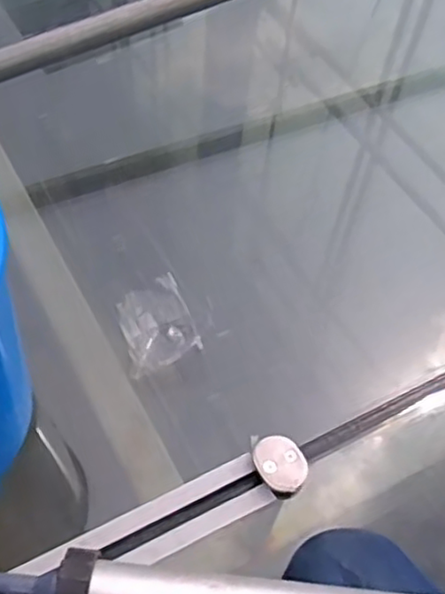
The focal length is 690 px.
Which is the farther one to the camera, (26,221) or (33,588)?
(26,221)

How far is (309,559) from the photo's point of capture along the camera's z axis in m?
0.594

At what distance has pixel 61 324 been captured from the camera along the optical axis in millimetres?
1594

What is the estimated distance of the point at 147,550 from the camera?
0.819m

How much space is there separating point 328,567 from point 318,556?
0.015 meters

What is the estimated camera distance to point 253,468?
0.865m

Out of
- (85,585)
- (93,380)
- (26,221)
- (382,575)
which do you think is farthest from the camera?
(26,221)

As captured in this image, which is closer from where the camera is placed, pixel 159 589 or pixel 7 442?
pixel 159 589

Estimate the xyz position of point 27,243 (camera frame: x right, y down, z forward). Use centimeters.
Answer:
(-47.8, -13.0, 166.1)

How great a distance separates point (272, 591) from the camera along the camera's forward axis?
497 millimetres

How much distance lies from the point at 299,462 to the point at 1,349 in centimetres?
39.2

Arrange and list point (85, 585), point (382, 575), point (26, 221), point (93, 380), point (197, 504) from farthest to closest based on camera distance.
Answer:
point (26, 221)
point (93, 380)
point (197, 504)
point (382, 575)
point (85, 585)

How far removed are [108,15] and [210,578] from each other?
94.6 cm

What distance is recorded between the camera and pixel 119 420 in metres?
1.421

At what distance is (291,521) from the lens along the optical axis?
118.3 cm

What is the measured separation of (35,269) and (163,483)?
2.010ft

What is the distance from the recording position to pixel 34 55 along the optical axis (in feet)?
3.728

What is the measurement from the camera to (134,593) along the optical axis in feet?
1.610

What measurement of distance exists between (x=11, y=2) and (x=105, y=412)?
5.477 ft

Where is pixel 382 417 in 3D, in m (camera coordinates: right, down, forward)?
(0.214, 0.163, 0.946)

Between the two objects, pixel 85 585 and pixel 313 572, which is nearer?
pixel 85 585

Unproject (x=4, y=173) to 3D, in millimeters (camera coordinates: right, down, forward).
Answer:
(-588, -331, 1827)

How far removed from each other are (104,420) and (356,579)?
926 millimetres
